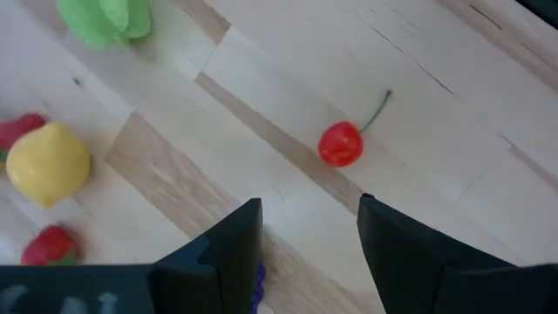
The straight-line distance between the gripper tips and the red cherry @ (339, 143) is 56 mm.
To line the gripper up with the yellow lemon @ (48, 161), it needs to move 158 mm left.
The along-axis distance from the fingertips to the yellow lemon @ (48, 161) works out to 69 mm.
